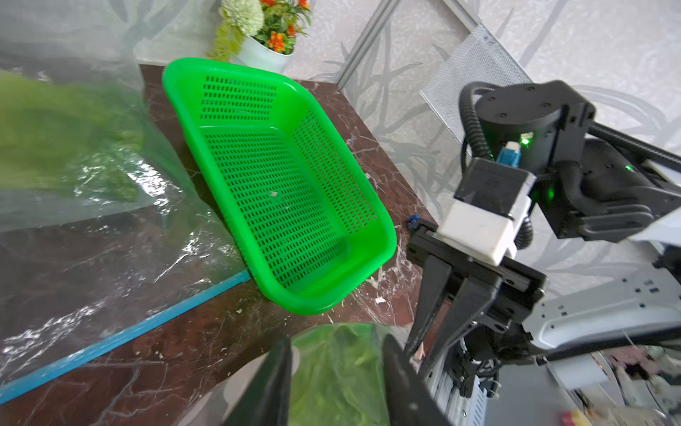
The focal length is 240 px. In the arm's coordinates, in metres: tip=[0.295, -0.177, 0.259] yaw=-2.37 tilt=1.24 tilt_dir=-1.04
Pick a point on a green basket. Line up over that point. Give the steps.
Green basket: pixel (301, 207)
Spot straight below the gripper: (204, 396)
Error right in the picture ≈ 0.078 m
Error up in the picture ≈ 0.273 m
Picture right, in the arm's axes = (cos(yaw), sin(yaw)) = (cos(-2.37), sin(-2.37)) = (-0.717, -0.697)
Picture up, in the arm's axes = (-sin(yaw), cos(yaw)) = (0.697, -0.717)
Move = error right × picture right + error up × picture up = 0.078 × (-0.717, -0.697) + 0.273 × (0.697, -0.717) = (0.134, -0.250) m
Target = tip + move = (0.295, -0.177) + (0.134, -0.250) = (0.429, -0.427) m
Distance to move = √(0.134² + (-0.250)²) = 0.284 m
Lined up before the move (within 0.02 m)? 0.284 ≥ 0.02, so no
